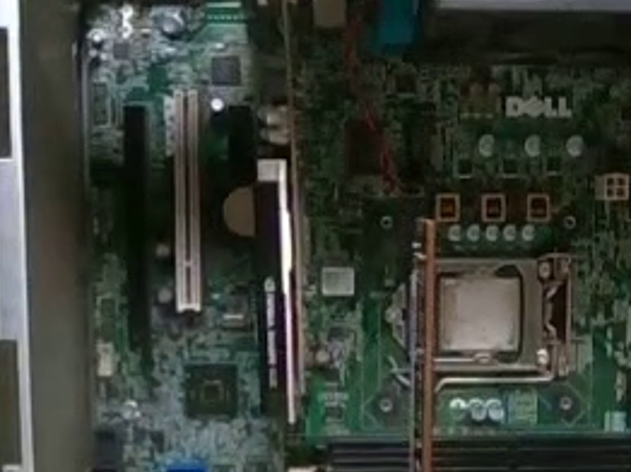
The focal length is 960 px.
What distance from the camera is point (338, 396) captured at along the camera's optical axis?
39.1 cm

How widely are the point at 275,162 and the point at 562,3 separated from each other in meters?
0.12

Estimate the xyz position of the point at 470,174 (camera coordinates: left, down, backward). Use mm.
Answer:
(-63, -25, -388)

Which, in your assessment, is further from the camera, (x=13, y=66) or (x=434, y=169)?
(x=434, y=169)

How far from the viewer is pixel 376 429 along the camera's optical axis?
0.39 meters

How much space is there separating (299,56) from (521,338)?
0.474 feet

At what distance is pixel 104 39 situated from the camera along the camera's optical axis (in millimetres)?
386

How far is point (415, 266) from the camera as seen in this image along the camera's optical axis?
0.39 metres

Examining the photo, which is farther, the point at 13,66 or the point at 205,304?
the point at 205,304

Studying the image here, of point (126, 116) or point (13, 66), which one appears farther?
point (126, 116)

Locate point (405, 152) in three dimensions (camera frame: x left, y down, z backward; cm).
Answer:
(-3.7, -3.3, -38.8)

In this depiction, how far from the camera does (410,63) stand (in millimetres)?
387

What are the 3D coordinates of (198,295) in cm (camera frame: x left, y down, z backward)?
(4.6, 2.4, -37.8)

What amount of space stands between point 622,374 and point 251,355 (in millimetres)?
154

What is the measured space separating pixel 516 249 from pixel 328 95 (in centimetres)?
9.9

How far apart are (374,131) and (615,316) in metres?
0.12

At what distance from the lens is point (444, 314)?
383mm

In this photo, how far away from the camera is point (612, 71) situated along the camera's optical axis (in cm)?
38.6

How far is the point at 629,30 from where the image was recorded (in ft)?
0.93

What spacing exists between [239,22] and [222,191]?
0.222 feet

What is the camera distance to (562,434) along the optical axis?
1.280 ft
